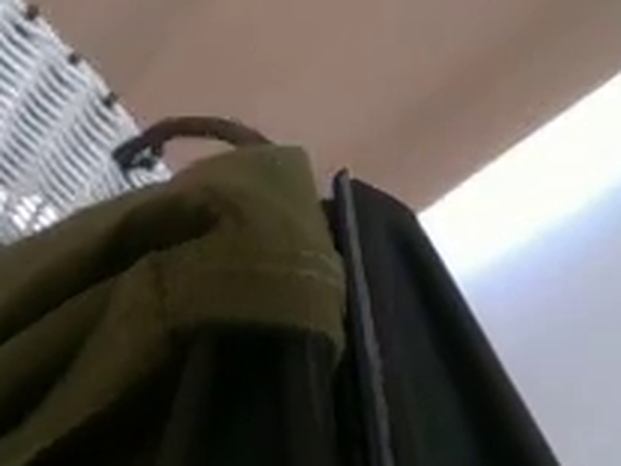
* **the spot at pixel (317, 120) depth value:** 39.8 in
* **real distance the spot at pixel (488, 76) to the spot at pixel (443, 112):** 2.4 in
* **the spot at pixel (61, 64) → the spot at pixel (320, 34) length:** 15.1 in
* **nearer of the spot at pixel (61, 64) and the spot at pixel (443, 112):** The spot at pixel (61, 64)
